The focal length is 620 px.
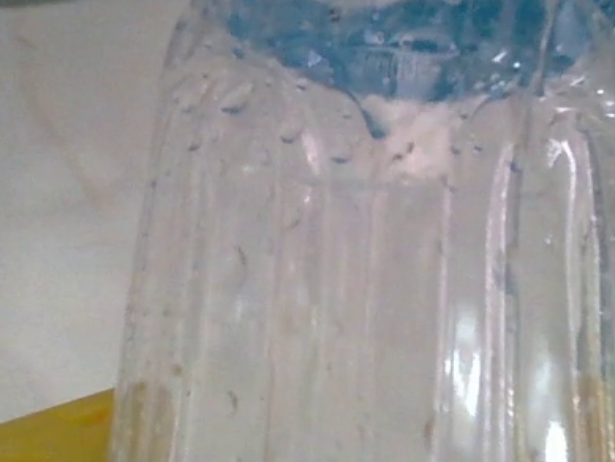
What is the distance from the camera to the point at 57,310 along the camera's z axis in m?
0.226

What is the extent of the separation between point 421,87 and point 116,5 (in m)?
0.234

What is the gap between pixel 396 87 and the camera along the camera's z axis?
0.226ft

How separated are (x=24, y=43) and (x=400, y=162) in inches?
9.17

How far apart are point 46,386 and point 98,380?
1.6 centimetres

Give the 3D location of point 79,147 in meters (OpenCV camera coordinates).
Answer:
(-0.088, -0.033, 0.245)

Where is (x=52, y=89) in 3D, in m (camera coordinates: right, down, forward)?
(-0.101, -0.056, 0.249)

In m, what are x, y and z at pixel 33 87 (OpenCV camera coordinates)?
(-0.108, -0.057, 0.247)

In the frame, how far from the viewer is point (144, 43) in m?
0.264

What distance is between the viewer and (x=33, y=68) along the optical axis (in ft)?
0.819

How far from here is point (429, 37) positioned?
0.069 meters

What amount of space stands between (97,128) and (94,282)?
0.202ft

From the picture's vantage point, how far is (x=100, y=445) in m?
0.076

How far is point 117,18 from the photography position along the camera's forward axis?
265 millimetres

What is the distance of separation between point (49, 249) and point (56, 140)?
0.043 metres

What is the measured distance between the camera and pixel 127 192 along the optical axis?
0.802 feet

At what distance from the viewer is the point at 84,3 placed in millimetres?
263
